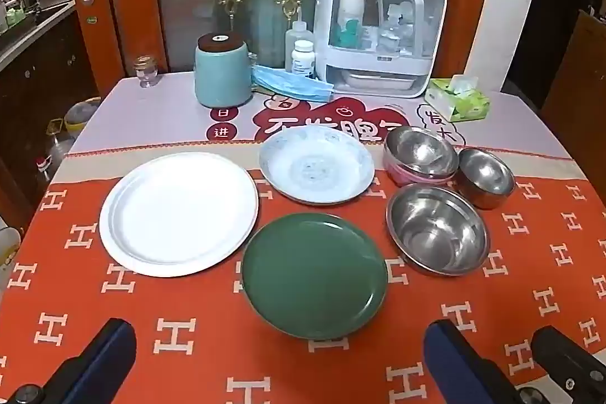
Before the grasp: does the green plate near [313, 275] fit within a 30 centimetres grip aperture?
Yes.
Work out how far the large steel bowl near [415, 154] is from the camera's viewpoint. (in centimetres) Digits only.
51
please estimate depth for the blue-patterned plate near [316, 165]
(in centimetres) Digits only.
54
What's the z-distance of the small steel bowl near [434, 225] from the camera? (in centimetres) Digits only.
46
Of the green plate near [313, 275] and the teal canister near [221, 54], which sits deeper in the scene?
teal canister
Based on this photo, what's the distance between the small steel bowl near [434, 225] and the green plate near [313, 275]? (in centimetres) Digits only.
20
